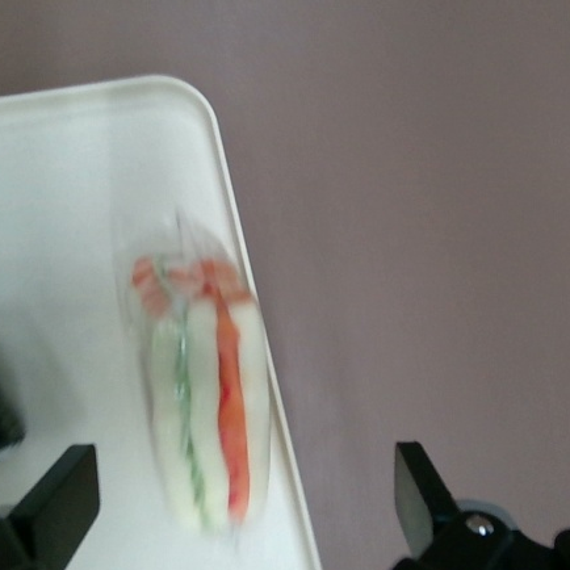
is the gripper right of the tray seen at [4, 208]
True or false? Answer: True
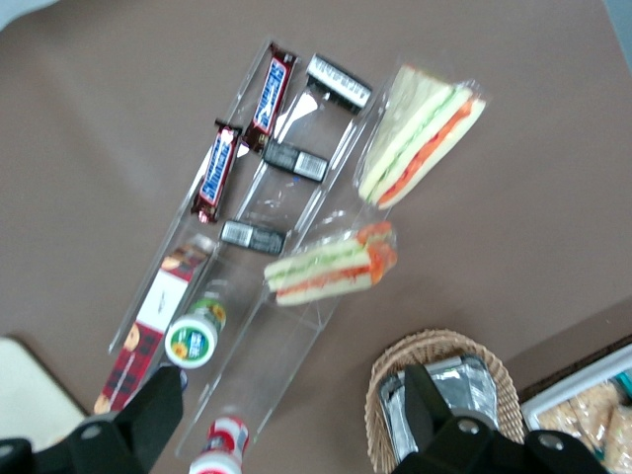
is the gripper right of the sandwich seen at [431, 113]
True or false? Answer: False
